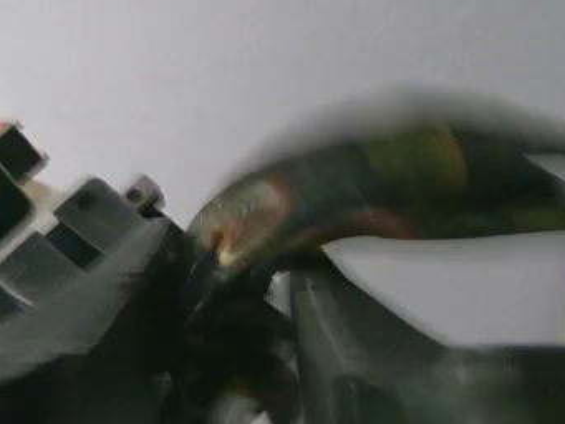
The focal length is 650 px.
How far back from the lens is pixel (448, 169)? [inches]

About 4.6 inches.

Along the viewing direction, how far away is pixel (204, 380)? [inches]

About 6.0 inches.

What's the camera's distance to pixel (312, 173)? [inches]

About 4.9 inches.

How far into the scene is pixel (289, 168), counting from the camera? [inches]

About 5.0 inches.

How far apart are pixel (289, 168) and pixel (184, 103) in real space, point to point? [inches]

About 22.3 inches.

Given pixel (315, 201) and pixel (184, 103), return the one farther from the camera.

Pixel (184, 103).

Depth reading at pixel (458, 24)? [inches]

About 24.4 inches.

